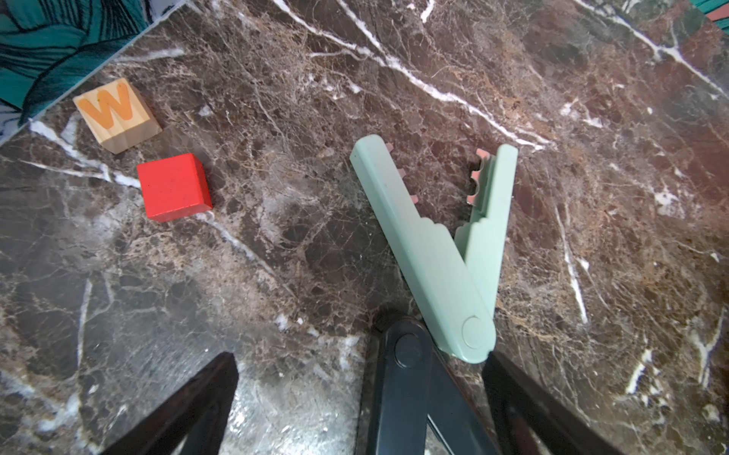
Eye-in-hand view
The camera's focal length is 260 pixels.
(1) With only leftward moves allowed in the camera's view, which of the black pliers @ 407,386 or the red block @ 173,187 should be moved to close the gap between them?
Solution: the black pliers
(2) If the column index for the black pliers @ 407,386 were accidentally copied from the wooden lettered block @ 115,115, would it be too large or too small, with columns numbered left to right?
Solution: too small
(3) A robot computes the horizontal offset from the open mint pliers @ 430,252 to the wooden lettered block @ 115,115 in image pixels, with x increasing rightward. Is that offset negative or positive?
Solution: negative
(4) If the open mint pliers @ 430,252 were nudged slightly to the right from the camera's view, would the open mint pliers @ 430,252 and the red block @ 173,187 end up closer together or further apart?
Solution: further apart
